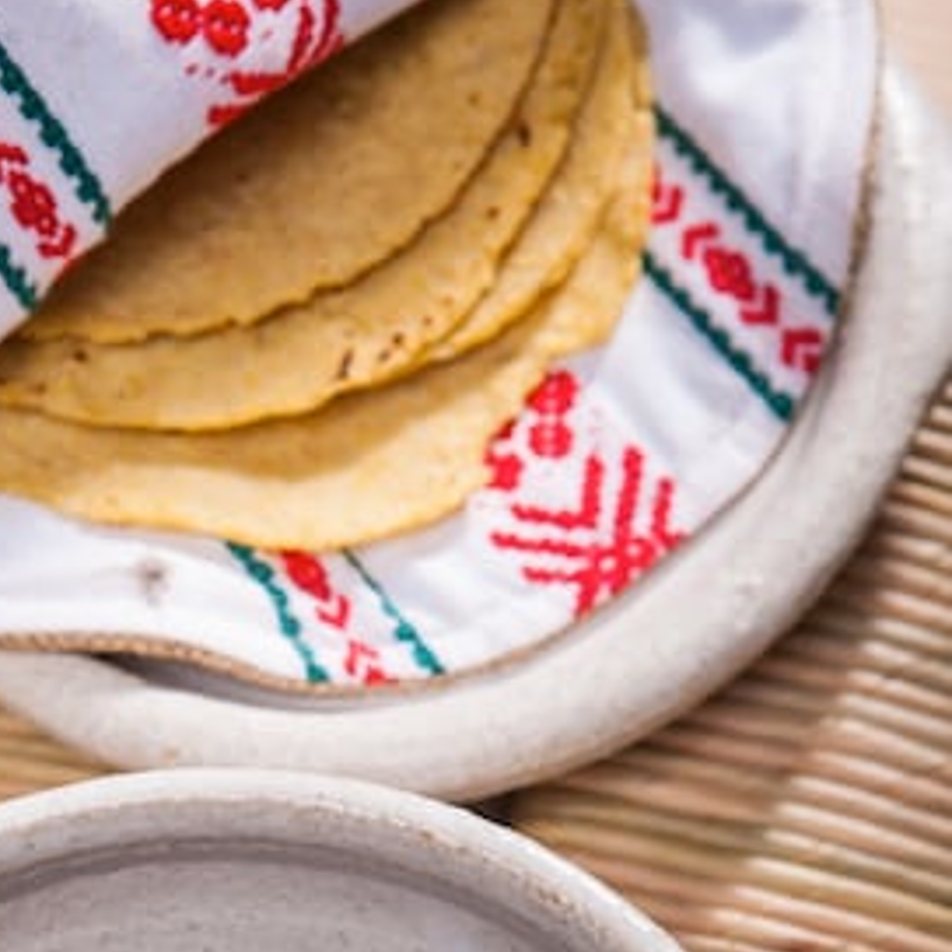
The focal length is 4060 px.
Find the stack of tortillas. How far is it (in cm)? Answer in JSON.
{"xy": [348, 274], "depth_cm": 66.4}
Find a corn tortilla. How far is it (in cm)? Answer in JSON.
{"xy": [309, 453], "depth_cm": 66.7}
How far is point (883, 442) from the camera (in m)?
0.641
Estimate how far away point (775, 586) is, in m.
0.635
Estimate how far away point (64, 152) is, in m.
0.647
